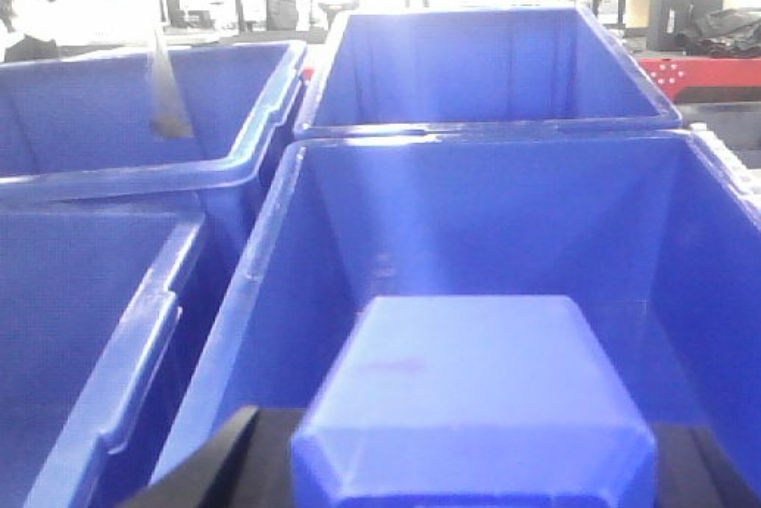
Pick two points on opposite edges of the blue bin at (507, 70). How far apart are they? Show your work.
Real size ≈ 34.2 cm
Edges: (315, 76), (637, 66)
Size in the image = √((637 - 315)² + (76 - 66)²) = 322 px
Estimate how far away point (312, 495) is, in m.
0.078
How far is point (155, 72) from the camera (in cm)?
75.3
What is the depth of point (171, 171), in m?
0.520
